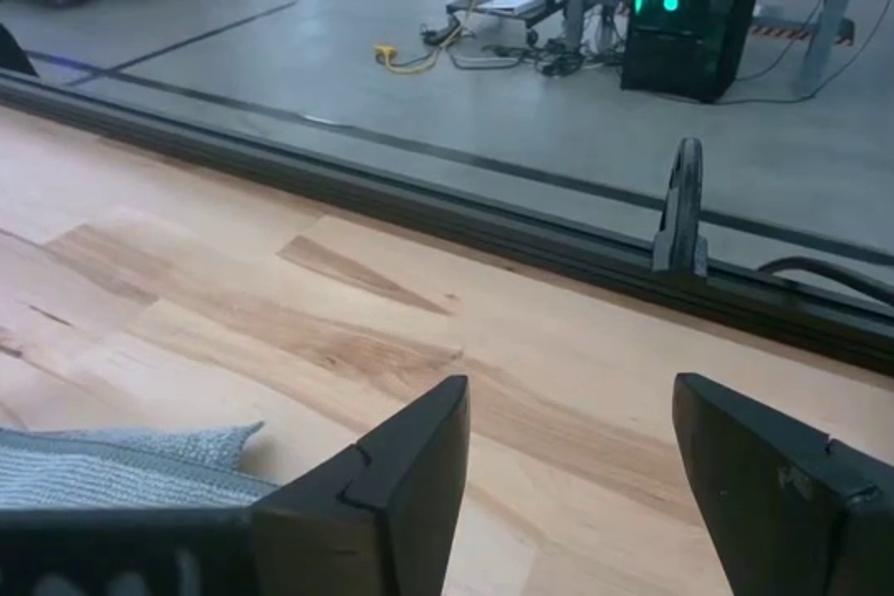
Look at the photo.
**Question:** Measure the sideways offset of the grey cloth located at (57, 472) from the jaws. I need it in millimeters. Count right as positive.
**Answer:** -158

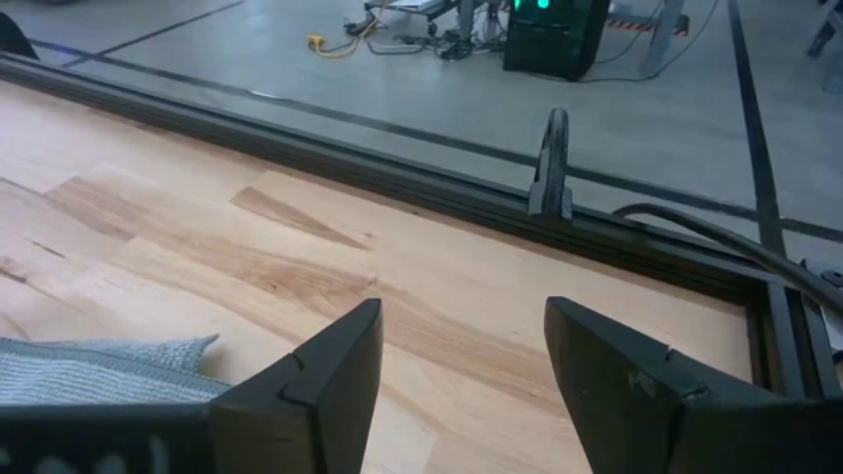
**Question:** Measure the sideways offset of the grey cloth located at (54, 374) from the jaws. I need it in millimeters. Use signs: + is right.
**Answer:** -158

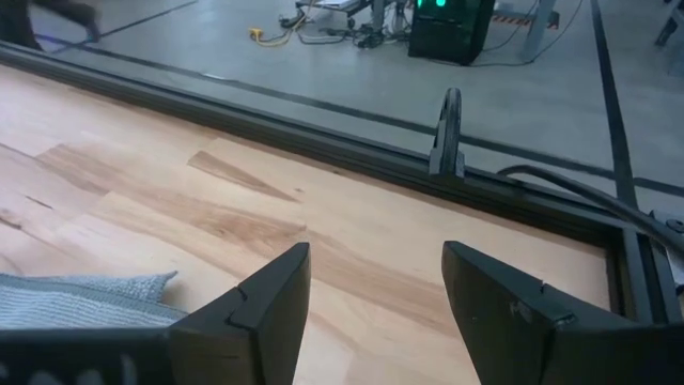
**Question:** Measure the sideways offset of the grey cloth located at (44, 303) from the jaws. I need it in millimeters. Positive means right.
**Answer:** -158

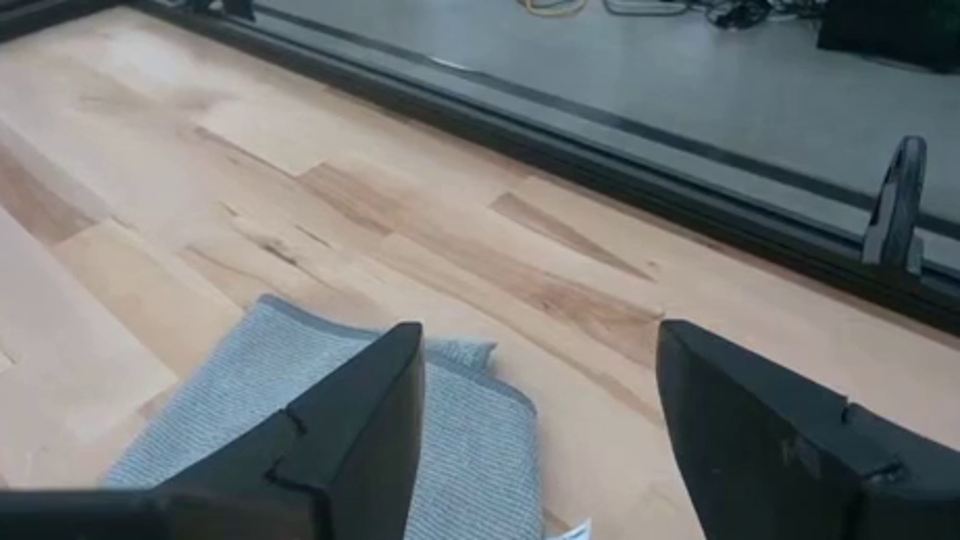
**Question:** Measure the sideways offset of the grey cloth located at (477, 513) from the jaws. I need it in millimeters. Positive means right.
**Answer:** -10

